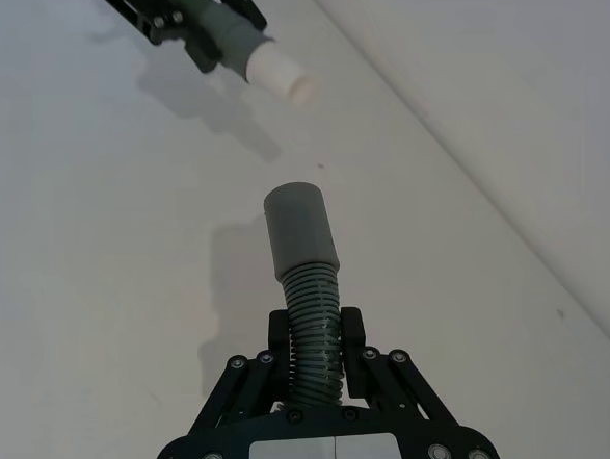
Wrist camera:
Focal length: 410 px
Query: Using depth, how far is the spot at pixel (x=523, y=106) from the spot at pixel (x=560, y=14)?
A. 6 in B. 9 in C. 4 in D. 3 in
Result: D
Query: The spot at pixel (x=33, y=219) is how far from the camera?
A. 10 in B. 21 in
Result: A
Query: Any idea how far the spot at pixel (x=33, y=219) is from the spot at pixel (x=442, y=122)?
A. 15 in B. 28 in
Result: A
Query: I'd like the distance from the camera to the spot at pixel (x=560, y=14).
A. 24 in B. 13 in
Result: B
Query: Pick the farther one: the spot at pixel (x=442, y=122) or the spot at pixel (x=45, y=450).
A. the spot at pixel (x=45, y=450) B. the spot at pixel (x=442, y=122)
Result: B
